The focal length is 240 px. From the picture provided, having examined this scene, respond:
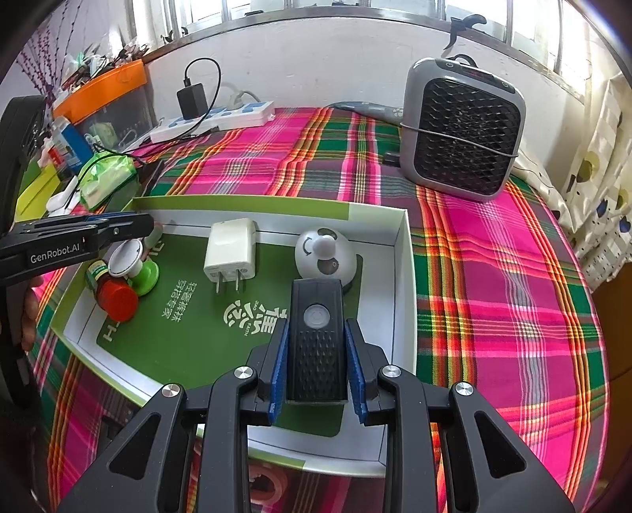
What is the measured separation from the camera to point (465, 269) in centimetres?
15.6

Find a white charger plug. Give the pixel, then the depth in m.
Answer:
(229, 248), 0.149 m

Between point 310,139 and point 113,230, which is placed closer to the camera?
point 113,230

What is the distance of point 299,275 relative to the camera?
15.7cm

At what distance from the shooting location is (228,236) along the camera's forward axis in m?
0.156

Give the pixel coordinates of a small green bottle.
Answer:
[136, 268]

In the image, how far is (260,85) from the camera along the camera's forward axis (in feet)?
1.269

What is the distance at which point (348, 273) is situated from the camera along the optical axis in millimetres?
144

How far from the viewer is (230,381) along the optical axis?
0.072 metres

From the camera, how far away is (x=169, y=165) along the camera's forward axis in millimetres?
280

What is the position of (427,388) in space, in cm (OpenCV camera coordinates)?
(4.0, 4.4, 7.2)

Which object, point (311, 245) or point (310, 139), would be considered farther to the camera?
point (310, 139)

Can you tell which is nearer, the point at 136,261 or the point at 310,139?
the point at 136,261

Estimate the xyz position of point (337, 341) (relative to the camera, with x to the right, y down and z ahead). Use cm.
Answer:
(1.0, 3.5, 10.6)

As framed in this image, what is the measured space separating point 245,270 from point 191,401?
94mm

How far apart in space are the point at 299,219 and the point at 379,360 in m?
0.111

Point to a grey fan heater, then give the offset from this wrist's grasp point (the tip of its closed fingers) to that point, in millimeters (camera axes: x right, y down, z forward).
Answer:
(462,126), offset (123, -153, 22)

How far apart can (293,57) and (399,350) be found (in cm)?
49.3

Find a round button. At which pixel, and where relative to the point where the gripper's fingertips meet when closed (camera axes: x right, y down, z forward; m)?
[316,315], offset (0.000, -0.012, -0.014)

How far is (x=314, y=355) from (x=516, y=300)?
15.9 cm

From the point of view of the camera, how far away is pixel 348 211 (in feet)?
0.504
